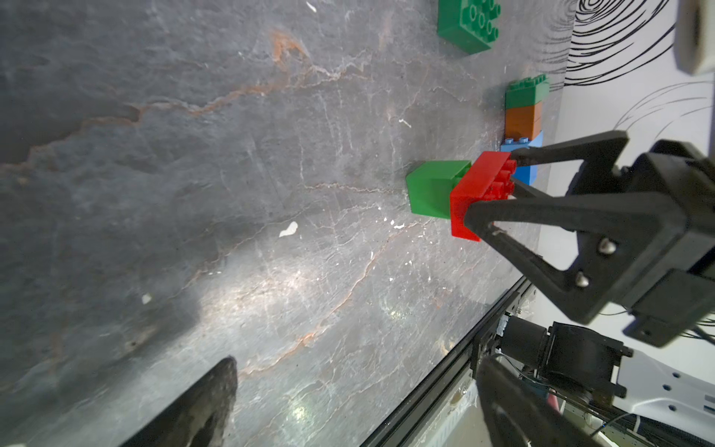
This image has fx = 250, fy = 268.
The gripper's remaining advance to be level with the green square brick at 433,180 is 0.115 m.
Relative to the end effector, the green square brick at 433,180 falls on the right.
In this camera frame, the fingers aim at the green square brick at 433,180 once they move up.
